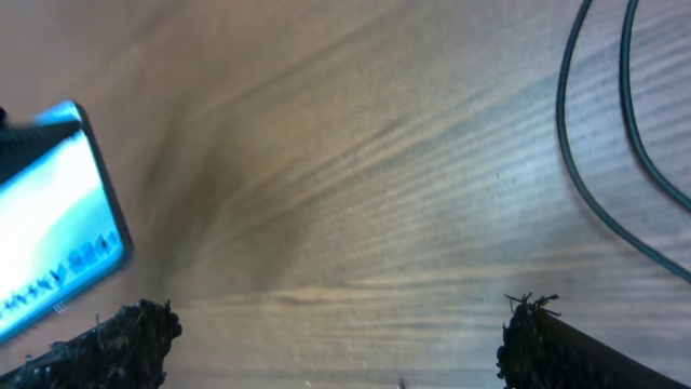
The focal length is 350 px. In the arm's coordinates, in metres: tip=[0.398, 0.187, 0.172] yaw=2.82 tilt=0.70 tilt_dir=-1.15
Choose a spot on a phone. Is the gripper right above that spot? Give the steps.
Phone: at (54, 233)
Where the gripper would land: (468, 256)
Offset right in the picture ≈ -0.170 m
Offset up in the picture ≈ 0.019 m
Picture right, in the arm's axes = (cos(yaw), sin(yaw)) = (cos(2.82), sin(2.82)) = (-0.949, 0.316)
Picture up, in the arm's axes = (-sin(yaw), cos(yaw)) = (-0.316, -0.949)
Move = offset right · picture right + offset up · picture up = -0.170 · (-0.949, 0.316) + 0.019 · (-0.316, -0.949) = (0.155, -0.072) m
Goal = tip + move = (0.398, 0.187) + (0.155, -0.072) = (0.553, 0.115) m
Length of the move = √(0.155² + (-0.072)²) = 0.171 m
Lined up (within 0.02 m)? 0.171 ≥ 0.02, so no
